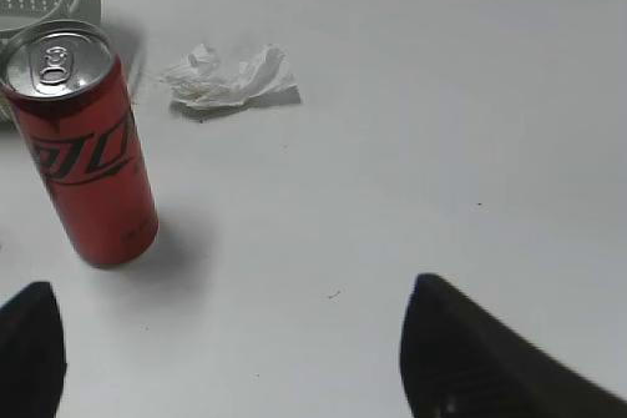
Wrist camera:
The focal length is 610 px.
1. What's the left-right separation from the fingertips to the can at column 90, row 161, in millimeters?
70 left
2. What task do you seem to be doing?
It's not certain, but you may be clearing items off the table, perhaps into the basket.
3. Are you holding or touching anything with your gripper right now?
No, your gripper's fingers are open and nothing appears to be between them.
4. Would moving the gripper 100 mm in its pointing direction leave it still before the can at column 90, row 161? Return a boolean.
True
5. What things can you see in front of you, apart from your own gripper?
red can, crumpled white tissue, grey basket edge, white table
